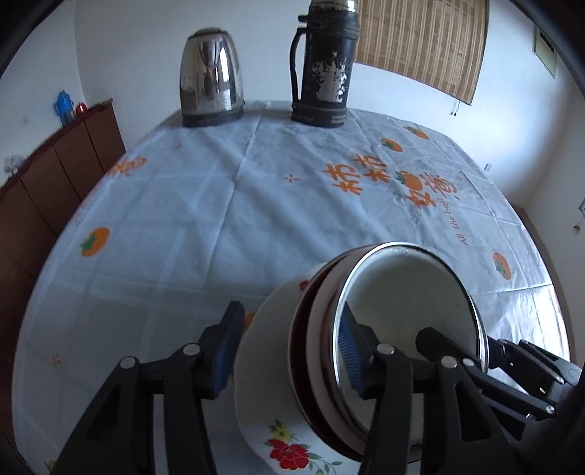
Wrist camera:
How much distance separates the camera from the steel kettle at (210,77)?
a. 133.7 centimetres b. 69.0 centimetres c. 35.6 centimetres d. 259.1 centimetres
c. 35.6 centimetres
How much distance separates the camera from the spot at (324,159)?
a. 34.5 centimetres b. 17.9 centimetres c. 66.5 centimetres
a. 34.5 centimetres
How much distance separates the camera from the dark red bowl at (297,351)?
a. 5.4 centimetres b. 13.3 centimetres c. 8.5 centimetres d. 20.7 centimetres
c. 8.5 centimetres
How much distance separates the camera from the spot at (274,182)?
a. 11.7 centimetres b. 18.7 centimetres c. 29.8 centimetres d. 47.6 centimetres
c. 29.8 centimetres
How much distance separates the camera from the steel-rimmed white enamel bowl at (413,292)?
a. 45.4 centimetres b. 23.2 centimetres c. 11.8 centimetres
c. 11.8 centimetres
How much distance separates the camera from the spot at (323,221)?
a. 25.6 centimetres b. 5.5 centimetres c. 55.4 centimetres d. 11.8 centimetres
a. 25.6 centimetres
